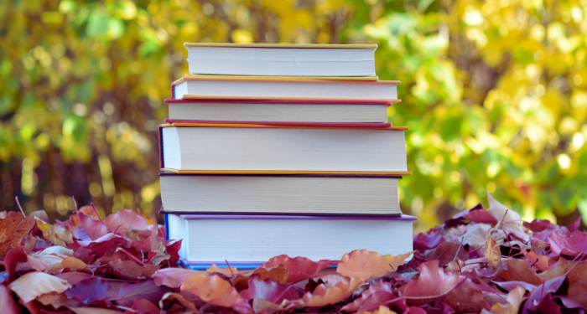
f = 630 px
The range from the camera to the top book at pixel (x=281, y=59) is 62.6 centimeters.
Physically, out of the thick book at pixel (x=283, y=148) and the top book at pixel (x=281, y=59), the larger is the thick book.
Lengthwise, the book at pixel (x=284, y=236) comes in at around 23.0 centimeters.
